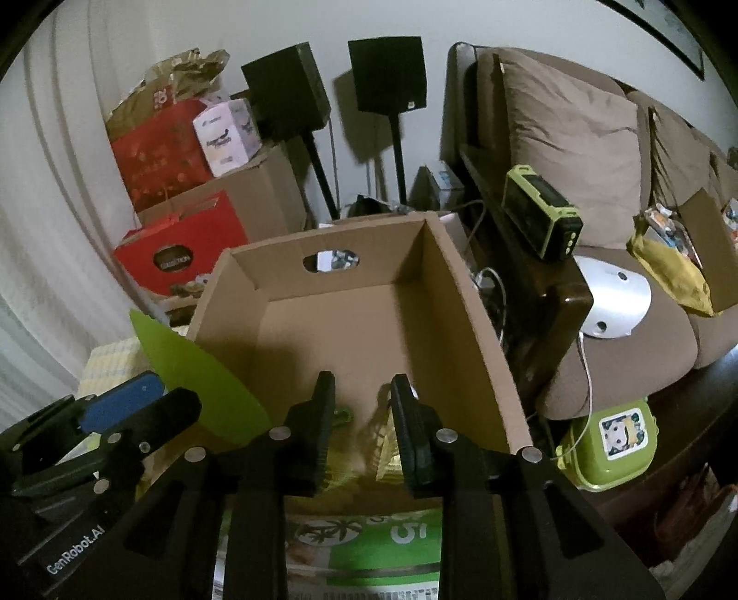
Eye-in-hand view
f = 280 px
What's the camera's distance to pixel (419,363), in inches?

10.2 in

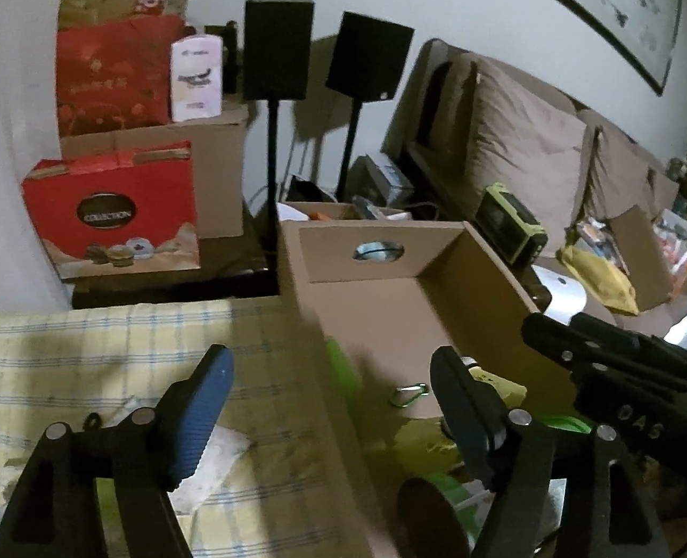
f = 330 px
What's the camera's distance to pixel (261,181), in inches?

39.8 in

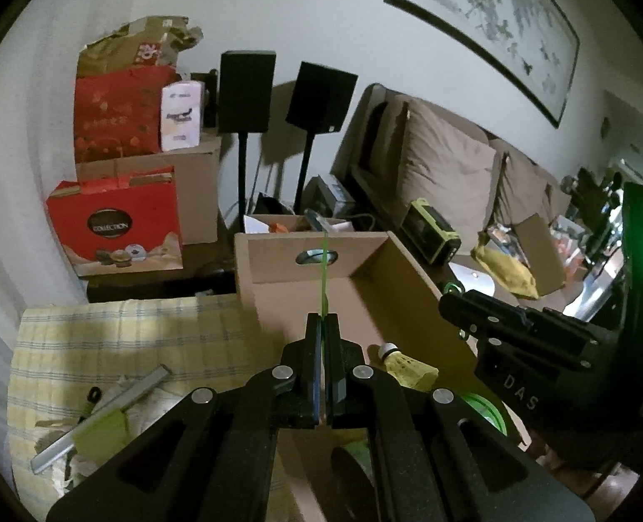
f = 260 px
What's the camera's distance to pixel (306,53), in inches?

26.9 in

